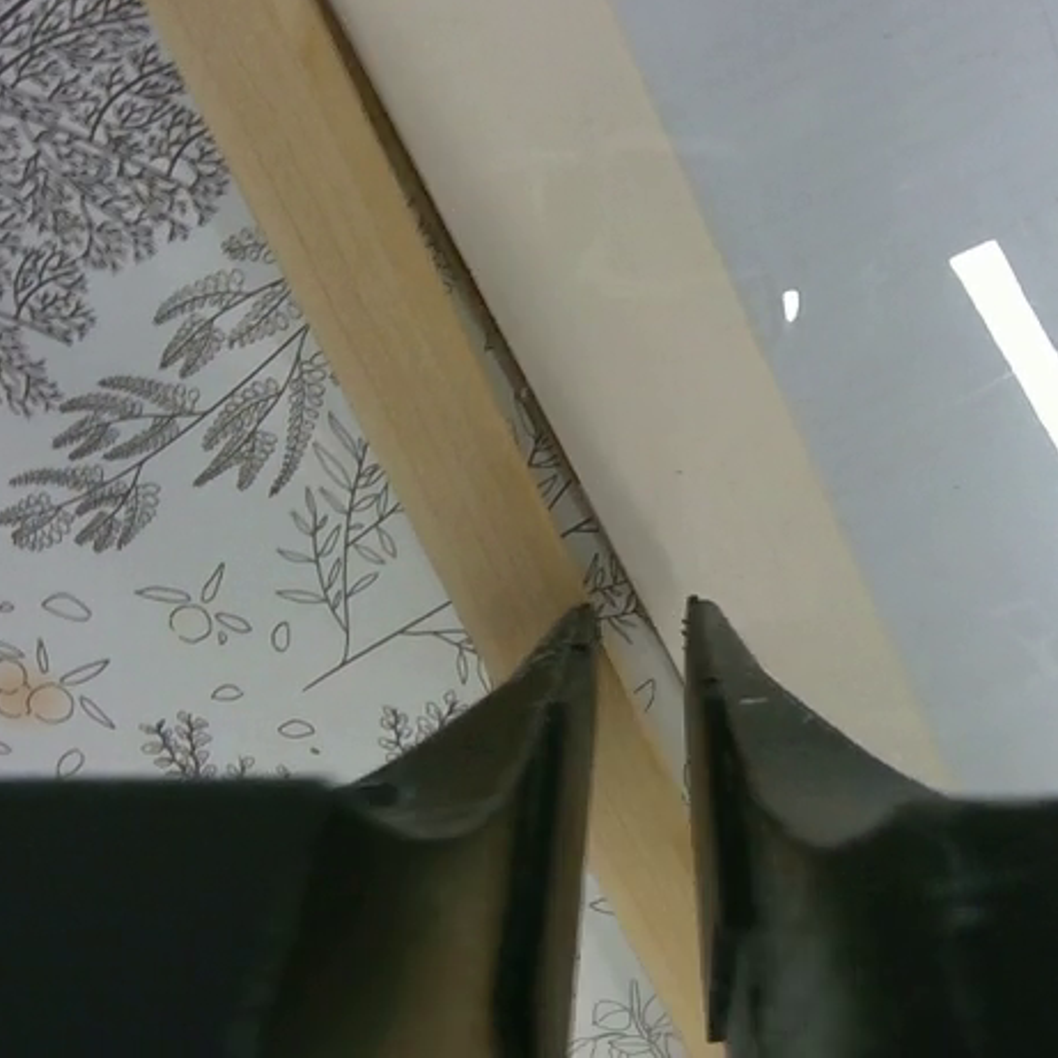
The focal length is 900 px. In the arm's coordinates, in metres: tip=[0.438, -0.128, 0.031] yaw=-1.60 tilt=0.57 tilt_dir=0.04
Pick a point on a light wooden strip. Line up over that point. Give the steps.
Light wooden strip: pixel (246, 30)
Where the gripper would land: (641, 595)
Gap right in the picture ≈ -0.057 m
Gap up in the picture ≈ 0.091 m
Picture right, in the arm's axes = (cos(yaw), sin(yaw)) = (cos(-1.60), sin(-1.60)) = (-0.029, -1.000)
Picture up, in the arm's axes = (-sin(yaw), cos(yaw)) = (1.000, -0.029)
Move = gap right · picture right + gap up · picture up = -0.057 · (-0.029, -1.000) + 0.091 · (1.000, -0.029) = (0.093, 0.054) m
Goal = tip + move = (0.438, -0.128) + (0.093, 0.054) = (0.531, -0.074) m
Length of the move = √(0.093² + 0.054²) = 0.108 m
Lined up to begin with (within 0.02 m)? 0.108 ≥ 0.02, so no
